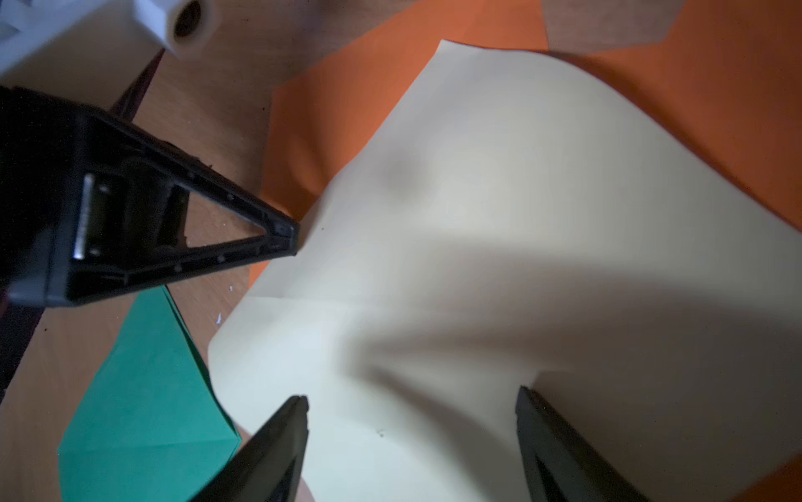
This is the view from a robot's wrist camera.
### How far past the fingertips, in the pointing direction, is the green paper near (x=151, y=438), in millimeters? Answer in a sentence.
Projected onto the approach axis, the distance from the fingertips to the green paper near (x=151, y=438) comes to 57 mm.

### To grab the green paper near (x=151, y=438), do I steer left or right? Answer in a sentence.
The green paper near (x=151, y=438) lies to the gripper's left.

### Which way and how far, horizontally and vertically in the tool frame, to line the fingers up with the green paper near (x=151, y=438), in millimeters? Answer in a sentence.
The sideways and vertical offset from the gripper's axis to the green paper near (x=151, y=438) is 180 mm to the left and 111 mm down.

